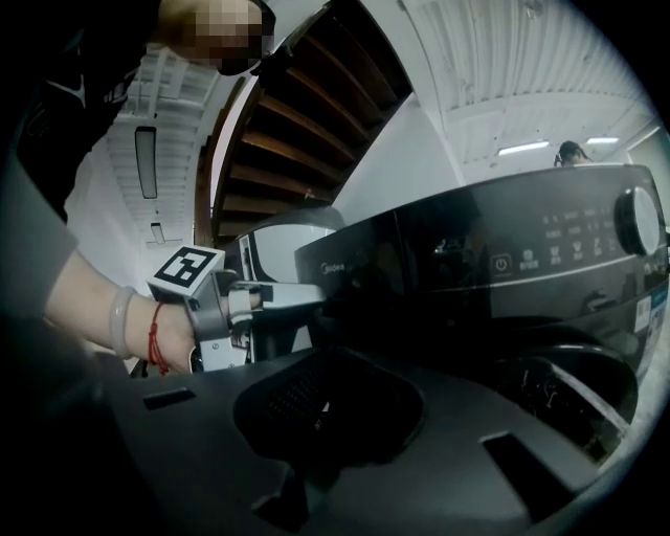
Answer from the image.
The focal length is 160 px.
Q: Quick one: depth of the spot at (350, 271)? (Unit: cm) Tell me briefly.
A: Around 20.1 centimeters.
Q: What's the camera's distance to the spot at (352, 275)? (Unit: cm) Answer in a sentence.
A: It's 19.9 centimeters away.
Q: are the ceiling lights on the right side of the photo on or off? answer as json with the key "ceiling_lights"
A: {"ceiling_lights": "on"}
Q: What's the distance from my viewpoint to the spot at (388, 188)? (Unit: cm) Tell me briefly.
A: Roughly 154.1 centimeters.
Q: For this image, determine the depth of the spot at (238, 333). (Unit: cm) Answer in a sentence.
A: It's 14.2 centimeters away.
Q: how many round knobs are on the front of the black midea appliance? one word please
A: one
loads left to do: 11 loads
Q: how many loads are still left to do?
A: 11 loads
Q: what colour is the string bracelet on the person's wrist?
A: red
